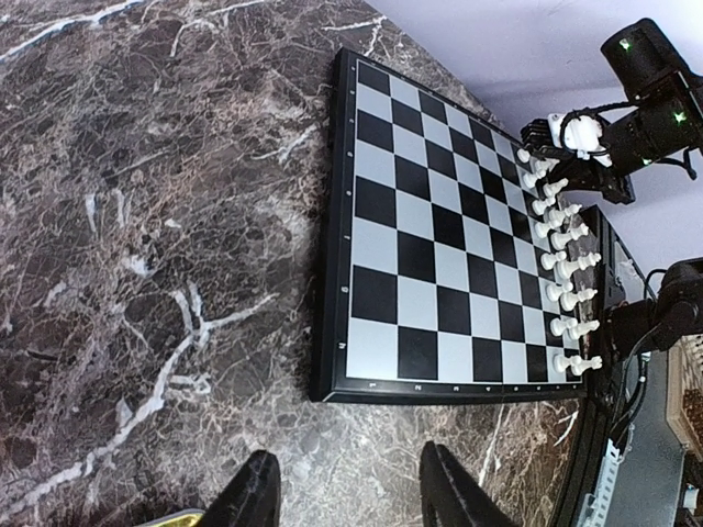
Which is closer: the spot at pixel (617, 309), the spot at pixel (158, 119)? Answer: the spot at pixel (158, 119)
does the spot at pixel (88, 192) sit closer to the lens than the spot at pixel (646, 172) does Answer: yes
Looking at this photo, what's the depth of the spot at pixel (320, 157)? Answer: 0.255 metres
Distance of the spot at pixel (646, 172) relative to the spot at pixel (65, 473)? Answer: 0.683 metres
